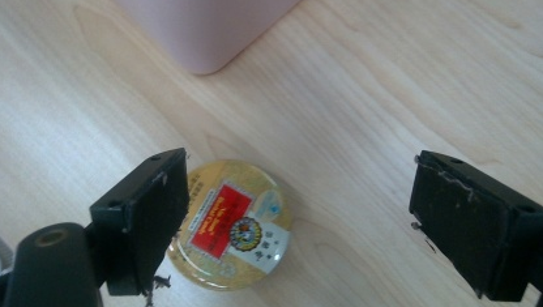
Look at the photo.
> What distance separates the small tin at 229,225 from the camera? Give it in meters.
Approximately 0.153 m.
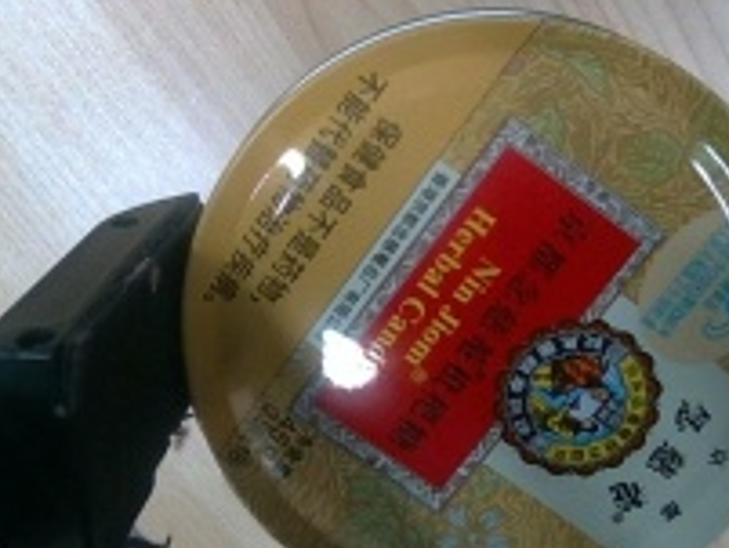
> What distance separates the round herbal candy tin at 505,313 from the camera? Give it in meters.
Approximately 0.081 m.
